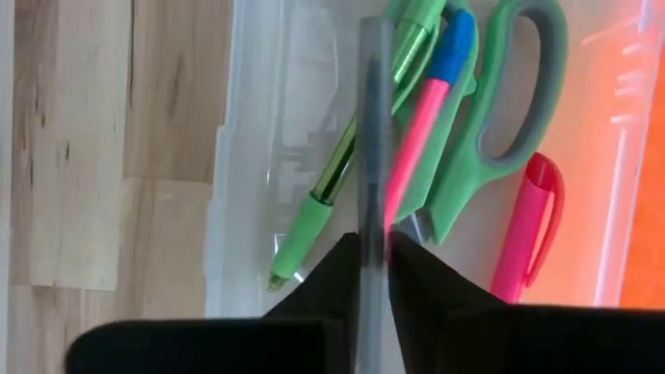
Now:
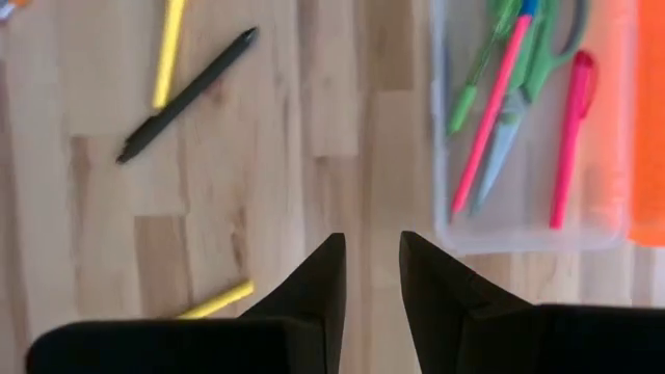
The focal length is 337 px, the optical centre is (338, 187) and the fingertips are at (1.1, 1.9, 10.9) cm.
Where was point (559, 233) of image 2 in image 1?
out of view
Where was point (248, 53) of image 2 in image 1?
out of view
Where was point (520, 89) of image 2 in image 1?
[418, 216]
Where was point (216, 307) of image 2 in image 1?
out of view
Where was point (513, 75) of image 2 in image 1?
[410, 190]
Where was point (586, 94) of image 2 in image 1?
[540, 239]
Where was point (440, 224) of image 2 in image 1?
out of view
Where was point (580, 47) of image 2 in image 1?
[538, 150]
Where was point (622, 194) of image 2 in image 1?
out of view
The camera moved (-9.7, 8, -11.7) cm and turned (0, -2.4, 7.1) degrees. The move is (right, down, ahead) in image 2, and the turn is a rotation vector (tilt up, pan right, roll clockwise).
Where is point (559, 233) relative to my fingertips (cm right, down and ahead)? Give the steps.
In image 1: out of view, so can't triangulate
Depth by eye ≈ 25.7 cm
Right of the camera ≈ 17.1 cm
Down from the camera ≈ 3.5 cm
Offset = (right, down, depth) − fingertips = (17.1, 3.5, 25.7) − (1.1, 1.9, 10.9) = (16.0, 1.6, 14.8) cm
Would the fingertips close on that exact spot? no
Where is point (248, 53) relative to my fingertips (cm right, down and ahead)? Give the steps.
In image 1: out of view, so can't triangulate
Depth by eye ≈ 25.3 cm
Right of the camera = (x − centre x) × depth / focal length = (248 − 338) × 25.3 / 337 = -6.8 cm
Down from the camera = (y − centre y) × depth / focal length = (53 − 187) × 25.3 / 337 = -10.1 cm
Offset = (right, down, depth) − fingertips = (-6.8, -10.1, 25.3) − (1.1, 1.9, 10.9) = (-7.9, -12.0, 14.4) cm
Would the fingertips close on that exact spot? no
